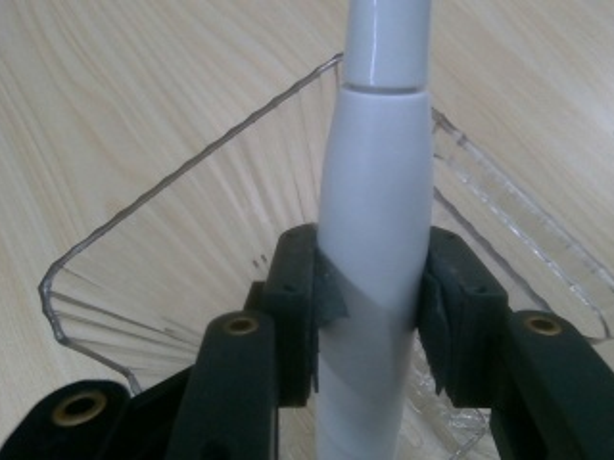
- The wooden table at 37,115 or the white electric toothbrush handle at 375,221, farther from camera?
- the wooden table
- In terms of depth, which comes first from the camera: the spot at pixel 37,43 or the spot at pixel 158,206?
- the spot at pixel 158,206
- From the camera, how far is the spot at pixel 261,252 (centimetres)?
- roughly 20.3 centimetres
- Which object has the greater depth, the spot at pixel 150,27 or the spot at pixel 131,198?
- the spot at pixel 150,27
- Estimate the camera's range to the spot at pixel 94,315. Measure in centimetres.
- roughly 19.6 centimetres
